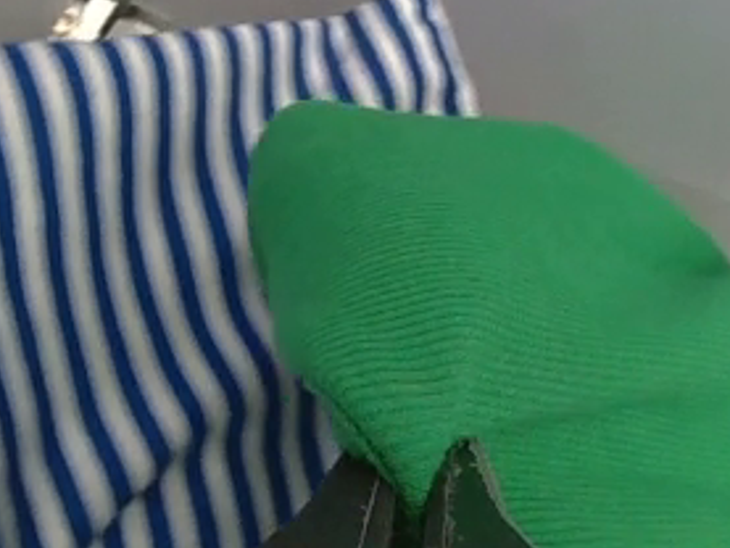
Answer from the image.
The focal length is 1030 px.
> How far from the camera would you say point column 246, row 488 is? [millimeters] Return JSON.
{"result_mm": 229}
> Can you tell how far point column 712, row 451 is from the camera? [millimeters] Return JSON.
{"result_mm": 162}
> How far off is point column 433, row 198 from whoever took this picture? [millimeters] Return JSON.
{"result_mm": 154}
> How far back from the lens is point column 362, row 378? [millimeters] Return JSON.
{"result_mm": 131}
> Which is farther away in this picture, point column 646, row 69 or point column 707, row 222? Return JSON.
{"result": "point column 707, row 222"}
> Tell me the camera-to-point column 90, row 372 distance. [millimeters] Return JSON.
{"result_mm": 221}
